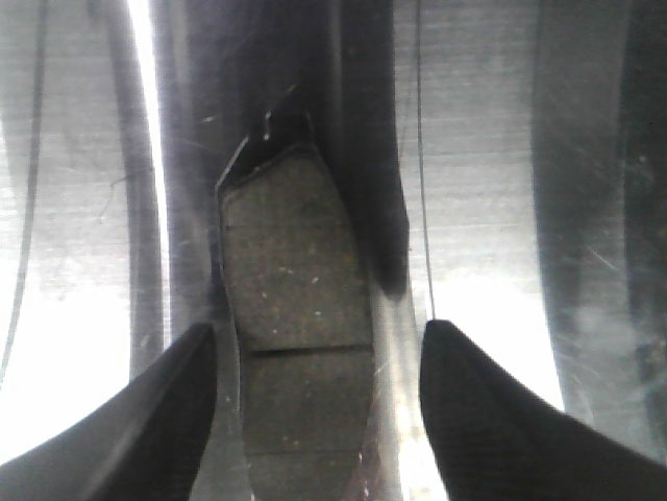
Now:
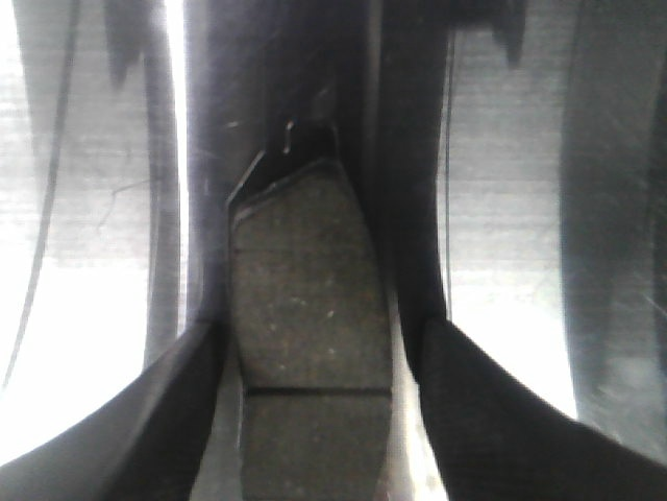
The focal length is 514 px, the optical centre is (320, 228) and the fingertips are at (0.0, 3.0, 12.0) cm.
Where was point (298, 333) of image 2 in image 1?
[287, 299]
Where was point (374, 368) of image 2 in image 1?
[357, 327]
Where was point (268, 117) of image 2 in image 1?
[249, 108]
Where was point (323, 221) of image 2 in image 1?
[304, 197]
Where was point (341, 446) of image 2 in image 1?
[331, 400]
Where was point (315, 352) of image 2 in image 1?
[303, 315]
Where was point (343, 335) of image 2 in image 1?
[327, 298]
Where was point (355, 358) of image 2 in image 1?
[340, 318]
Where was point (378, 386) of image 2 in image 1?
[361, 342]
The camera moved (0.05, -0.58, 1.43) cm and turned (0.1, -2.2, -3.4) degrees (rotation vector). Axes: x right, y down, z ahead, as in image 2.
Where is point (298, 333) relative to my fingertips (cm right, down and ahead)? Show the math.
In image 1: (287, 299)
Lens distortion: small
Corrected for the turn = (287, 299) rotated by (-0.1, 2.2, 3.4) degrees = (303, 298)
Shift in y = 298 - 333 = -35 px
Pixels from centre = 298 - 228 = 70 px
Depth = (focal length × move down - pixels from centre × move ahead) / shift = (514 × (-0.58) - 70 × 1.43) / (-35) = (-298.12 - 100.1) / (-35) = -398.22 / (-35) = 11.4 cm
Right of the camera = (x - centre x) × depth / focal length = (298 - 320) × 11.4 / 514 = -0.5 cm
Down from the camera = (y - centre y) × depth / focal length = (333 - 228) × 11.4 / 514 = 2.3 cm
Offset = (right, down, depth) - fingertips = (-0.5, 2.3, 11.4) - (0.0, 3.0, 12.0) = (-0.5, -0.7, -0.6) cm
Between the fingers? yes
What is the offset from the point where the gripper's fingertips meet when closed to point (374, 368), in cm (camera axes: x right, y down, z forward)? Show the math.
In image 1: (357, 327)
Lens distortion: small
Corrected for the turn = (357, 327) rotated by (-0.1, 2.2, 3.4) degrees = (371, 331)
Shift in y = 331 - 368 = -37 px
Pixels from centre = 331 - 228 = 103 px
Depth = (focal length × move down - pixels from centre × move ahead) / shift = (514 × (-0.58) - 103 × 1.43) / (-37) = (-298.12 - 147.29) / (-37) = -445.41 / (-37) = 12.0 cm
Right of the camera = (x - centre x) × depth / focal length = (374 - 320) × 12.0 / 514 = 1.3 cm
Down from the camera = (y - centre y) × depth / focal length = (368 - 228) × 12.0 / 514 = 3.3 cm
Offset = (right, down, depth) - fingertips = (1.3, 3.3, 12.0) - (0.0, 3.0, 12.0) = (1.3, 0.3, 0.0) cm
Between the fingers? yes
